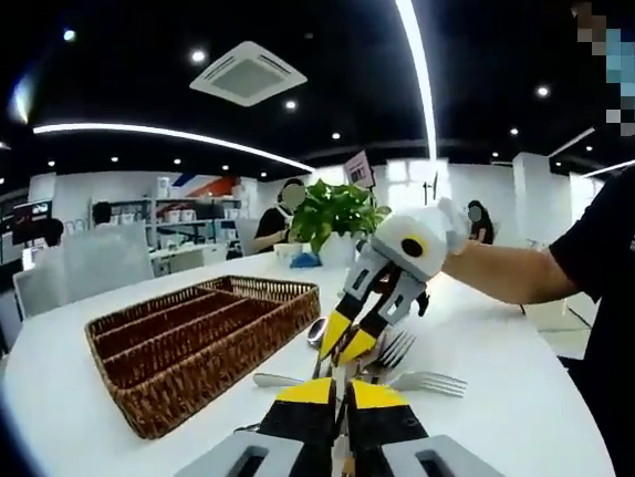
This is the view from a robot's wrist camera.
**For this image, determine the depth of point (172,332). Give it in centimeters. Use a full sentence.**
The estimated depth of point (172,332) from the camera is 21.7 cm.

**What is the true 3D distance from point (172,332) to point (483,258)? Give it in centimeters. Use a full sentence.**
Measured point to point, point (172,332) and point (483,258) are 42.5 cm apart.

**Taking depth into account, what's the distance between point (458,324) and point (393,260)? Give it in centimeters. Use a full sentence.**
As the crow flies, point (458,324) to point (393,260) is 16.5 cm.

**Give the 3D distance separating point (281,71) and point (464,196). Give it in centimeters. Use a full sentence.**
The distance separating point (281,71) and point (464,196) is roughly 357.1 cm.

**Determine whether point (464,196) is positioned at a distance of less than 500 cm from the camera.**
yep

**Could you figure out which of point (281,71) and point (483,258) is farther away? Use a full sentence.**
Between point (281,71) and point (483,258), the one lying at greater depth is point (281,71).

**Please tell me the depth of point (367,426) as seen from the camera. Give it in centimeters. Use a full sentence.**
The range from the camera to point (367,426) is 5.9 cm.

**Which one's nearer, point (458,324) or point (393,260)? Use a full sentence.**
Of point (393,260) and point (458,324), the one nearer the lens is point (393,260).

